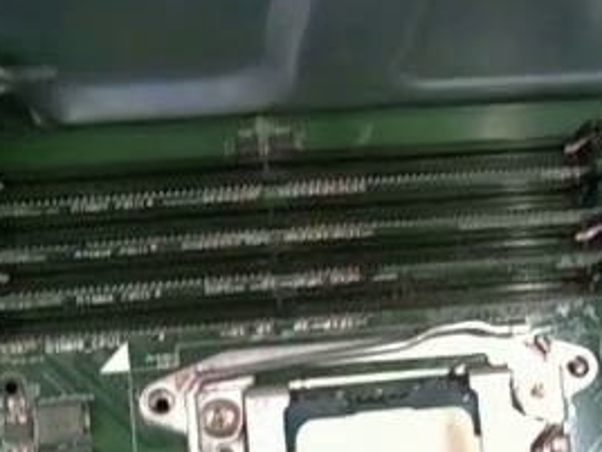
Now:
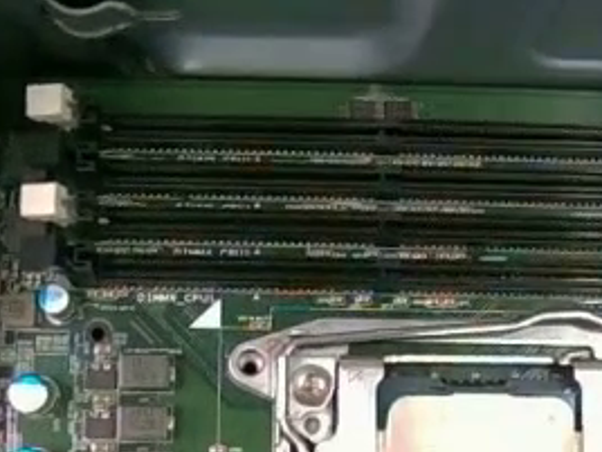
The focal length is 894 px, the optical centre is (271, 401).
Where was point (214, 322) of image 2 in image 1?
[123, 365]
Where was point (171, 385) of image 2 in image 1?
[87, 431]
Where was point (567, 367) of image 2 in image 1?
[462, 376]
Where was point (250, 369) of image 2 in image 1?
[162, 408]
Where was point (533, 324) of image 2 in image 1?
[427, 338]
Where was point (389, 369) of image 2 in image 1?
[295, 395]
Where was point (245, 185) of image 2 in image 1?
[140, 229]
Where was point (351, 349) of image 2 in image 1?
[257, 379]
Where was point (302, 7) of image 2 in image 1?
[173, 56]
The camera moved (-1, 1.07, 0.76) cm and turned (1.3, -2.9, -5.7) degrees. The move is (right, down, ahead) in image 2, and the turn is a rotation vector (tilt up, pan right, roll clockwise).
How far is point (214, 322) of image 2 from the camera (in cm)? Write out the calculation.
Match in image 1: (123, 365)
Lens distortion: small
With the camera's turn undone = (123, 365) rotated by (-1.3, 2.9, 5.7) degrees = (172, 373)
Disparity in y = 373 - 322 = 51 px
Pixels from centre = 373 - 401 = -28 px
Depth = (focal length * move down - pixels from centre * move ahead) / disparity = (894 * 1.07 - (-28) * 0.76) / 51 = (956.58 - (-21.28)) / 51 = 977.86 / 51 = 19.2 cm
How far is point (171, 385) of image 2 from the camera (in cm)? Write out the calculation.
Match in image 1: (87, 431)
Lens distortion: small
With the camera's turn undone = (87, 431) rotated by (-1.3, 2.9, 5.7) degrees = (130, 435)
Disparity in y = 435 - 385 = 50 px
Pixels from centre = 435 - 401 = 34 px
Depth = (focal length * move down - pixels from centre * move ahead) / disparity = (894 * 1.07 - 34 * 0.76) / 50 = (956.58 - 25.84) / 50 = 930.74 / 50 = 18.6 cm
